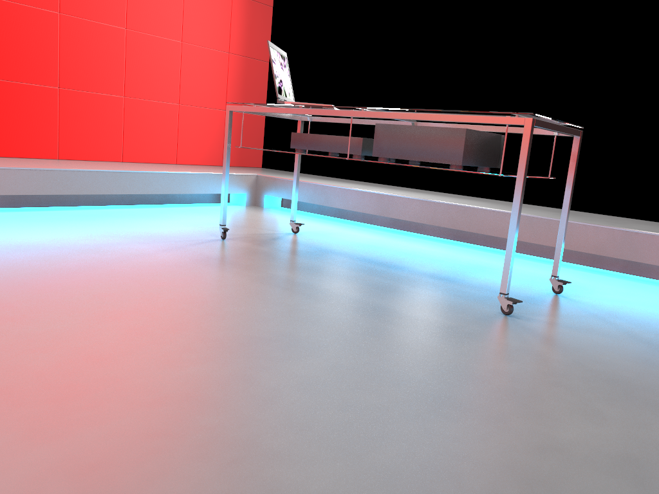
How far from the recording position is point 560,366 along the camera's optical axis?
1.53m

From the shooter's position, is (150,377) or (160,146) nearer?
(150,377)

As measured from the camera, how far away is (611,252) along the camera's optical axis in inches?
114

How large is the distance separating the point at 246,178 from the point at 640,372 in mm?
3354

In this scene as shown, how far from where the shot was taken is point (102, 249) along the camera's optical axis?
2452 millimetres

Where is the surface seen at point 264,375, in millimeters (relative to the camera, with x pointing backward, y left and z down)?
(-1291, 148, 292)

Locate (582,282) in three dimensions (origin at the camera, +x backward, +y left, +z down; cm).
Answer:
(-270, -120, 17)

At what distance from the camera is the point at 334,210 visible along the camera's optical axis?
4.28 meters

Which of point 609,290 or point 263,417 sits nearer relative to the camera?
point 263,417

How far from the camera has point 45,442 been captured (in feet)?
3.10

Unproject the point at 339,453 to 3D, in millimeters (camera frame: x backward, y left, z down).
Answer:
(-994, -17, 360)

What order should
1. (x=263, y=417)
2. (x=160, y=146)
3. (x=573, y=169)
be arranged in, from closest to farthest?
(x=263, y=417)
(x=573, y=169)
(x=160, y=146)

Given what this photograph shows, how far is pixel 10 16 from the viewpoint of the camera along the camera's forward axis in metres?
3.69

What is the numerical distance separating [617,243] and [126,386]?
2.54m

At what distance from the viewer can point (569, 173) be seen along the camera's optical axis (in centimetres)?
232

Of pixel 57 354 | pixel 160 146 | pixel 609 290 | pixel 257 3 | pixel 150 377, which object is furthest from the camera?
pixel 257 3

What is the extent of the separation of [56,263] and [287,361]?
1205 mm

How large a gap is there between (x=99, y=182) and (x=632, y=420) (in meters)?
3.18

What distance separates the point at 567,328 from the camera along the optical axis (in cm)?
190

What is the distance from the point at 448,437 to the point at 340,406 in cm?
22

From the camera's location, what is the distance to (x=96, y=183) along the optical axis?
11.5 feet

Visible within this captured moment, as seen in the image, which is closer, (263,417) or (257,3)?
(263,417)

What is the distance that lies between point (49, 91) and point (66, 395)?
3.47 metres
